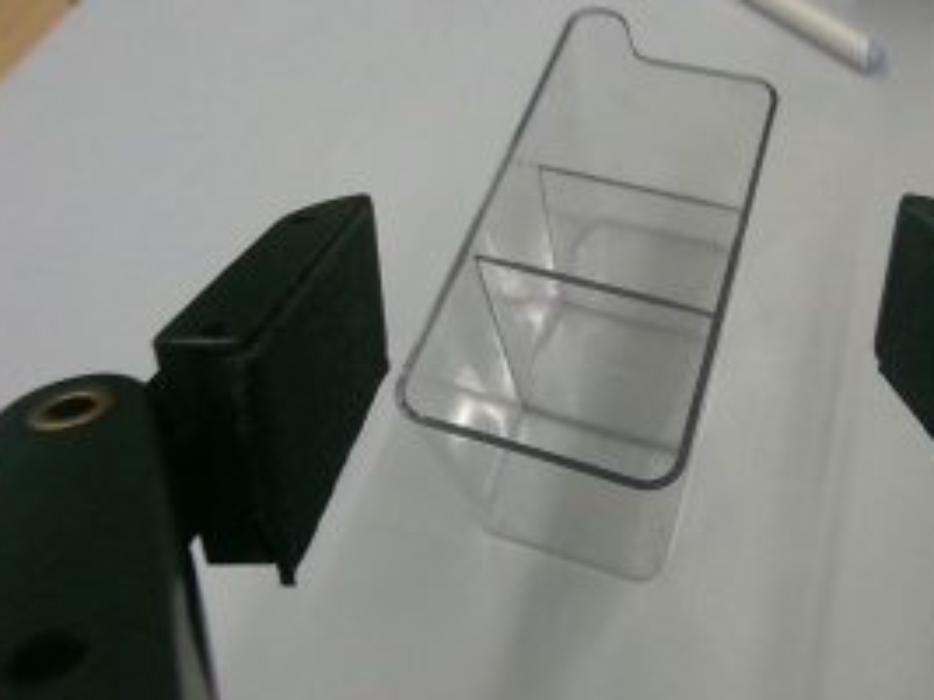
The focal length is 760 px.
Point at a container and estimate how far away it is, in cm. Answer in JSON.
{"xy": [550, 386], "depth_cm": 26.9}
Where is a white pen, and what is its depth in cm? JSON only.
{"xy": [785, 8], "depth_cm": 34.7}
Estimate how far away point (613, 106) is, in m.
0.24
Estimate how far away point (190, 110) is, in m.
0.35
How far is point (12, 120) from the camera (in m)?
0.36
